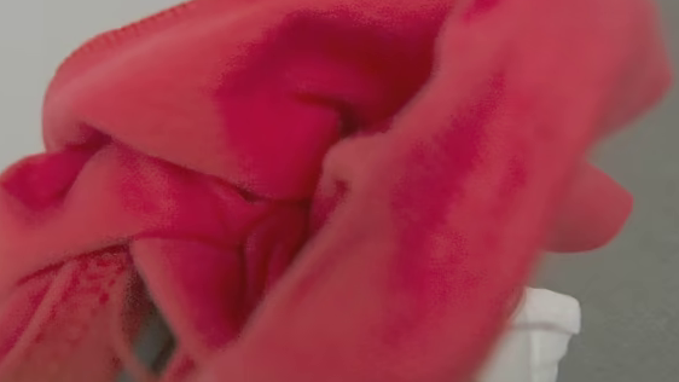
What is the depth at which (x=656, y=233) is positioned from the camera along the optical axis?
0.397m

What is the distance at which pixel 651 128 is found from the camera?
443mm

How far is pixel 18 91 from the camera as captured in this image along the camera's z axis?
0.398 meters

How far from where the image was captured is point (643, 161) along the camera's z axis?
0.427 meters

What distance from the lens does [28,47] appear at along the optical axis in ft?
1.251

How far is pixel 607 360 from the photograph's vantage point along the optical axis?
36.0 cm
